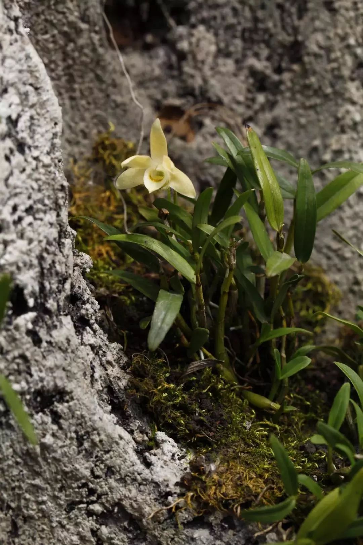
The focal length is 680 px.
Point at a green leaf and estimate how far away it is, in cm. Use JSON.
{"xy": [267, 182], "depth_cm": 30.9}
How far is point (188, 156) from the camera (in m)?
0.421
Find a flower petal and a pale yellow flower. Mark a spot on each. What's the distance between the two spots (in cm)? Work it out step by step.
Flower petal: pixel (158, 142), depth ≈ 30.5 cm
Pale yellow flower: pixel (155, 168), depth ≈ 30.8 cm
Gap in the image plane ≈ 1.1 cm
Depth gap = 30.8 - 30.5 = 0.3 cm
Straight-line distance = √(gap in the image plane² + depth gap²) = √(1.1² + 0.3²) = 1.1 cm
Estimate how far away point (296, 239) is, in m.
0.317
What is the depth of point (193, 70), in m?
0.427
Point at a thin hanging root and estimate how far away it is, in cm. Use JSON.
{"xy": [128, 80], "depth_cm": 38.8}
